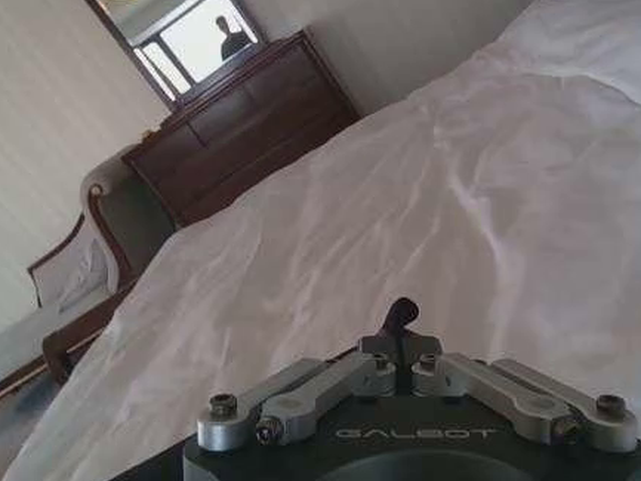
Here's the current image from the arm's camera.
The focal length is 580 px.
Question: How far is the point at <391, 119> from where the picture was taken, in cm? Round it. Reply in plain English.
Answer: Looking through the camera, the point at <391, 119> is about 137 cm away.

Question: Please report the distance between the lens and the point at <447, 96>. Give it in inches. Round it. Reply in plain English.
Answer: Measured from the camera, the point at <447, 96> is 49 in away.

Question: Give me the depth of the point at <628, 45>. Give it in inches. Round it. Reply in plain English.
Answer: The z-distance from the camera to the point at <628, 45> is 27 in.

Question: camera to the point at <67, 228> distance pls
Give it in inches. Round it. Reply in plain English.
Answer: The camera is separated from the point at <67, 228> by 147 in.

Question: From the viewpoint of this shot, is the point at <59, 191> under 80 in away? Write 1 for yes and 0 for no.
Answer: 0

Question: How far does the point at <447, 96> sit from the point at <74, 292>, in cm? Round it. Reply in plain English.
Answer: Measured in 3D, the distance from the point at <74, 292> to the point at <447, 96> is 252 cm.

